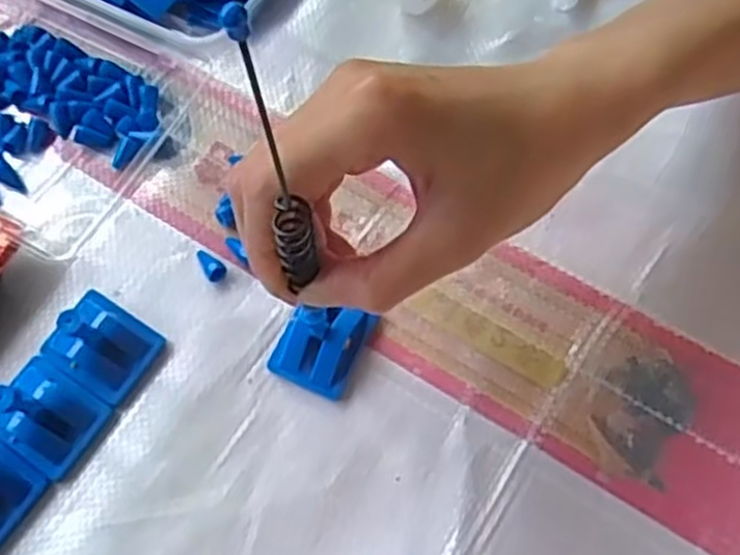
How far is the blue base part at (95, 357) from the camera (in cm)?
35.1
